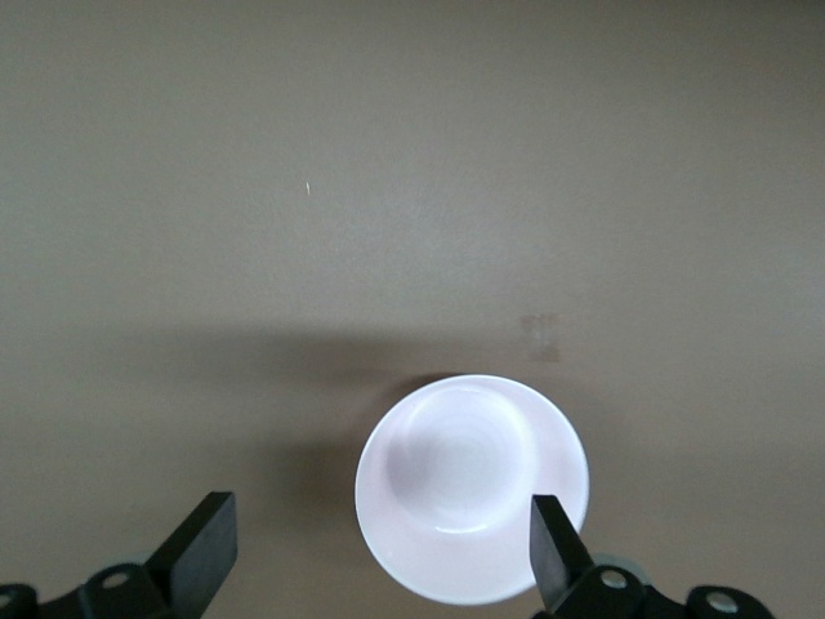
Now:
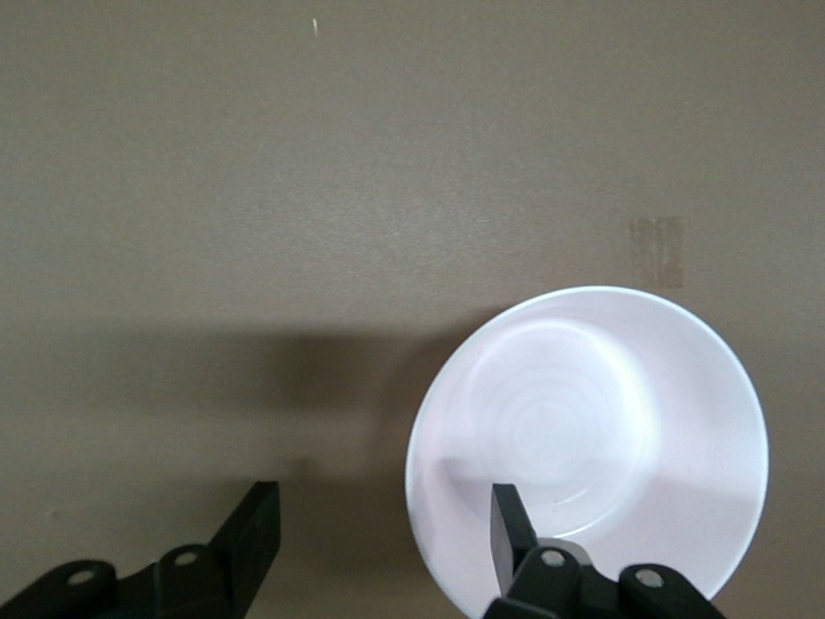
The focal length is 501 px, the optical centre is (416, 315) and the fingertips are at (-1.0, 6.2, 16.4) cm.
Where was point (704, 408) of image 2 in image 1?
[558, 463]
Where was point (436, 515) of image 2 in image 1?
[376, 504]
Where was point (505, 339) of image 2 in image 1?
[436, 395]
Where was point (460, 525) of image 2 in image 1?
[392, 513]
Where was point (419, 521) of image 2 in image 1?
[362, 507]
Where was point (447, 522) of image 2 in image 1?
[383, 510]
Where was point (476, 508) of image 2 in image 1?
[405, 503]
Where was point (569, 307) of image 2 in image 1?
[478, 383]
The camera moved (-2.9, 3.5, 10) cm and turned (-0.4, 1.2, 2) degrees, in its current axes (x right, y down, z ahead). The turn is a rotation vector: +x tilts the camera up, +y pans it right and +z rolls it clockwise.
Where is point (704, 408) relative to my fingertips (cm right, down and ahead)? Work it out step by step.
Same point in image 1: (558, 463)
Lens distortion: small
Without the rotation = (558, 463) rotated by (0.4, -1.2, -2) degrees = (551, 454)
Shift in x = 551 - 704 = -153 px
Pixels from centre = 551 - 416 = 135 px
Depth = (focal length * move right - pixels from centre * move ahead) / shift = (501 * (-2.9) - 135 * 10) / (-153) = (-1452.9 - 1350) / (-153) = -2802.9 / (-153) = 18.3 cm
Right of the camera = (x - centre x) * depth / focal length = (704 - 416) * 18.3 / 501 = 10.5 cm
Down from the camera = (y - centre y) * depth / focal length = (408 - 315) * 18.3 / 501 = 3.4 cm
Offset = (right, down, depth) - fingertips = (10.5, 3.4, 18.3) - (-1.0, 6.2, 16.4) = (11.5, -2.8, 1.9) cm
If I closed now, would that point be between the fingertips? no
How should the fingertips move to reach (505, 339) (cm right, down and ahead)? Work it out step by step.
Same point in image 1: (436, 395)
Lens distortion: small
Without the rotation = (436, 395) rotated by (0.4, -1.2, -2) degrees = (428, 391)
Shift in x = 428 - 505 = -77 px
Pixels from centre = 428 - 416 = 12 px
Depth = (focal length * move right - pixels from centre * move ahead) / shift = (501 * (-2.9) - 12 * 10) / (-77) = (-1452.9 - 120) / (-77) = -1572.9 / (-77) = 20.4 cm
Right of the camera = (x - centre x) * depth / focal length = (505 - 416) * 20.4 / 501 = 3.6 cm
Down from the camera = (y - centre y) * depth / focal length = (339 - 315) * 20.4 / 501 = 1.0 cm
Offset = (right, down, depth) - fingertips = (3.6, 1.0, 20.4) - (-1.0, 6.2, 16.4) = (4.6, -5.2, 4.0) cm
If I closed now, would that point be between the fingertips? no
